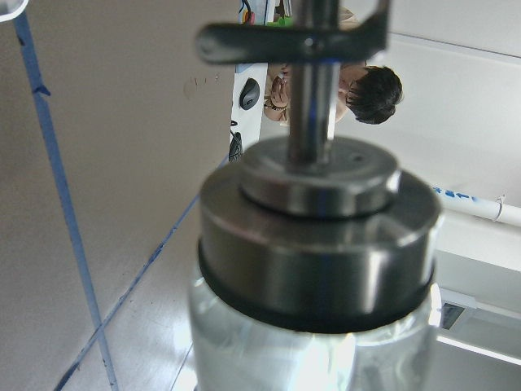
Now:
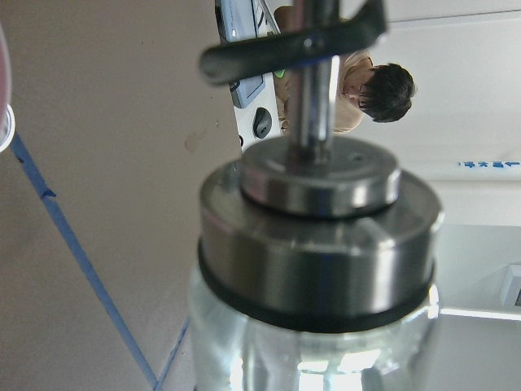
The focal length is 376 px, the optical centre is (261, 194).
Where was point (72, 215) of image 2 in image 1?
[59, 123]
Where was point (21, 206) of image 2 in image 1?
[10, 94]
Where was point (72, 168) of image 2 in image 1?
[71, 71]
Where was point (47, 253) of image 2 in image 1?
[25, 156]
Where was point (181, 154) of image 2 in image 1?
[177, 96]
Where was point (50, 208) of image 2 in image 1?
[40, 107]
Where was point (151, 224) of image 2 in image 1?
[134, 159]
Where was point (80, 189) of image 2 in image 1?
[75, 97]
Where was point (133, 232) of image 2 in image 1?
[114, 162]
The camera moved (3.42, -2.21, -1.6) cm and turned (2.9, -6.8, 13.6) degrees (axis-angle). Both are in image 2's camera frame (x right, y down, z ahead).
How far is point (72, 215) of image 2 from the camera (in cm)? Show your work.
Match in image 1: (59, 123)
Lens distortion: small
With the camera's turn undone = (59, 123) rotated by (-2.9, 6.8, -13.6) degrees = (106, 187)
Parallax in x = 106 − 72 = 34 px
Pixels from centre = 106 − 261 = -155 px
Depth = (focal length × move right − pixels from centre × move ahead) ÷ parallax = (376 × 3.42 − (-155) × (-1.6)) ÷ 34 = (1285.92 − 248) ÷ 34 = 1037.92 ÷ 34 = 30.5 cm
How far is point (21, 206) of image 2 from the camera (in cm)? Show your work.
Match in image 1: (10, 94)
Lens distortion: small
With the camera's turn undone = (10, 94) rotated by (-2.9, 6.8, -13.6) degrees = (59, 172)
Parallax in x = 59 − 21 = 38 px
Pixels from centre = 59 − 261 = -202 px
Depth = (focal length × move right − pixels from centre × move ahead) ÷ parallax = (376 × 3.42 − (-202) × (-1.6)) ÷ 38 = (1285.92 − 323.2) ÷ 38 = 962.72 ÷ 38 = 25.3 cm
